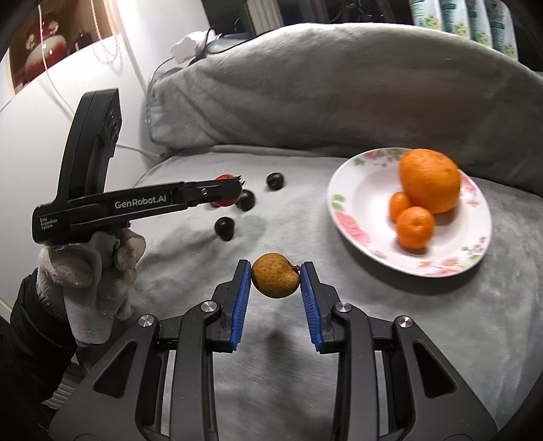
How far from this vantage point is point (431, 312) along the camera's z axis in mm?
116

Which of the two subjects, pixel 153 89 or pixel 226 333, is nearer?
pixel 226 333

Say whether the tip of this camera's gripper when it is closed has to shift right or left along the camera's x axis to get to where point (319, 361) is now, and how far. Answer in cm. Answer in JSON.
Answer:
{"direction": "right", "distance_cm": 3.2}

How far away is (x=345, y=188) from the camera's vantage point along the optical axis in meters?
0.211

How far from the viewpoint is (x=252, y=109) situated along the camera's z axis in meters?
0.295

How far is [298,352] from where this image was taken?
128 mm

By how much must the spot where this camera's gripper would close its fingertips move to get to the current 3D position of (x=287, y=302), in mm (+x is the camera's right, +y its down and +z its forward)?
(11, 37, 33)

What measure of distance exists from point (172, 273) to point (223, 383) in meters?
0.138

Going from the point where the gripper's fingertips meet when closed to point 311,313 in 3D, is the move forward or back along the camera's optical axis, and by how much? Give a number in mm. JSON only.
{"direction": "back", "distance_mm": 47}

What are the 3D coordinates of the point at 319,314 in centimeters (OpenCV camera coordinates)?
(1.8, 3.9, 7.4)

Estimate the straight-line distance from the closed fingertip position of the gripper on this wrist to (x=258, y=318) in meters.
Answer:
0.058

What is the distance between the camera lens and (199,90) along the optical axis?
31.6 centimetres

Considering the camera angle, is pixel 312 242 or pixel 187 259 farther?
pixel 187 259

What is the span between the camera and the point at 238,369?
0.125 meters

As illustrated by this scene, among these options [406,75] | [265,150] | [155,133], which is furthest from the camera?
[155,133]

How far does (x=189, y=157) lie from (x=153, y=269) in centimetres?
29.4

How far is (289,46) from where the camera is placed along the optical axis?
0.203 metres

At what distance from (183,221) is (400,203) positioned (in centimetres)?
27.2

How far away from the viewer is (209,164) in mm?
380

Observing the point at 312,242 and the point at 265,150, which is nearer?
the point at 312,242

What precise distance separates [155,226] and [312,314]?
288 mm

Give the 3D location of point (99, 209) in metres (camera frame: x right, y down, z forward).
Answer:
(-0.100, -0.003, 0.090)

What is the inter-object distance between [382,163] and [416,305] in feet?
0.560

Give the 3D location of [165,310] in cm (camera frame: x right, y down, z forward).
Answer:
(-11.1, 9.9, 17.8)

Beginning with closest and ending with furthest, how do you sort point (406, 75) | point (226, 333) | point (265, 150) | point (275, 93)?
point (226, 333)
point (406, 75)
point (275, 93)
point (265, 150)

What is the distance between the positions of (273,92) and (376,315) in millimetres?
290

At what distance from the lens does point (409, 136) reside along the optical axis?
0.219 m
